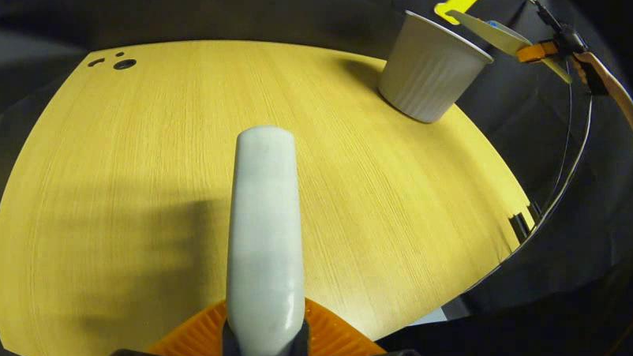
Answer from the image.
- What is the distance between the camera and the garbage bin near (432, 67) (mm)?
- Somewhere near 420 mm.
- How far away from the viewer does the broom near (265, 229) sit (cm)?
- Its depth is about 11.5 cm.
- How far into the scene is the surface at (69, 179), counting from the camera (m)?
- Estimated at 0.193 m.
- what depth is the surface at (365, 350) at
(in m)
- Roughly 0.079 m from the viewpoint.
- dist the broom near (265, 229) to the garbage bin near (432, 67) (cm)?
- Close to 48.8 cm.
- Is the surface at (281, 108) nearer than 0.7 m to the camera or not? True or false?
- true
